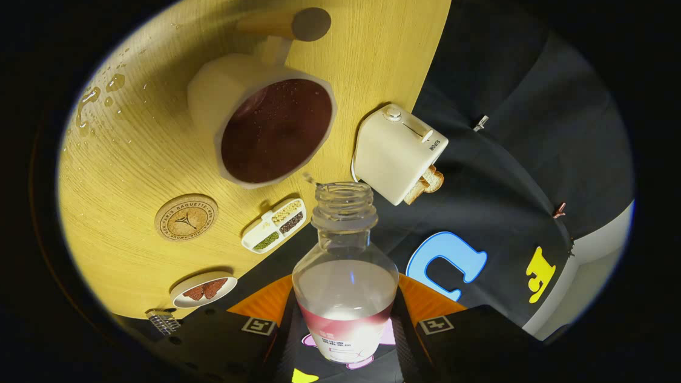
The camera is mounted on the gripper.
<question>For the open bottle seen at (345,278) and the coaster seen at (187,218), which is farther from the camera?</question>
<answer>My answer is the coaster.</answer>
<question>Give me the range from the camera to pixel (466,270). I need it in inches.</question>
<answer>The depth is 22.6 in.</answer>
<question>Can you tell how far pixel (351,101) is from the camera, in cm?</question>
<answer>The camera is 30.7 cm from pixel (351,101).</answer>
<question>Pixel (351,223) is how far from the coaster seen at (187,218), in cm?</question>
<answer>It's about 22.6 cm.</answer>
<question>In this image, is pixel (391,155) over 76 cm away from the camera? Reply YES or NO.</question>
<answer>NO</answer>
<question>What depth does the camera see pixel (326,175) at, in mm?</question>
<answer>The depth is 455 mm.</answer>
